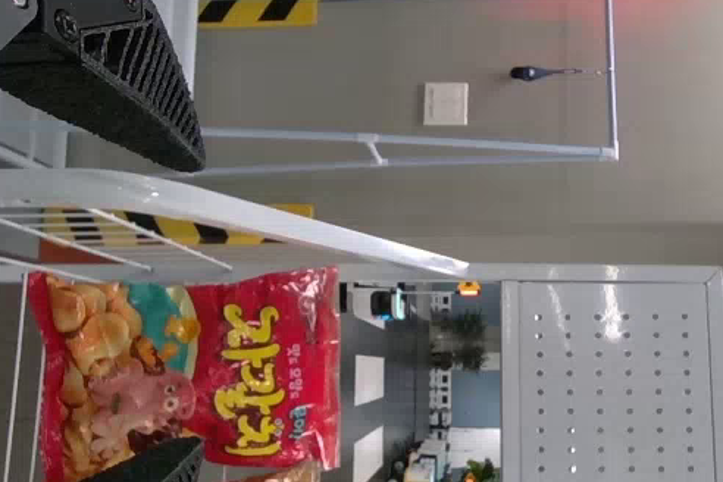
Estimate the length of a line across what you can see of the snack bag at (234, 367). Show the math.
True size: about 21.8 cm
Edges: (45, 380), (338, 360)
Size in pixels = sqrt((338 - 45)^2 + (380 - 360)^2) = 294 px
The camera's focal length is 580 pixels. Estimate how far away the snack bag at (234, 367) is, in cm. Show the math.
Distance from the camera = focal length * true size / size in pixels = 580 * 21.8 / 294 = 43.0 cm
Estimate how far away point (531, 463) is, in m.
0.483
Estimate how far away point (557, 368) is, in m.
0.492
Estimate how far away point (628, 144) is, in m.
1.507
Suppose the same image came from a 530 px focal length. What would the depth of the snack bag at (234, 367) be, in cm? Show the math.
Distance from the camera = focal length * true size / size in pixels = 530 * 21.8 / 294 = 39.3 cm
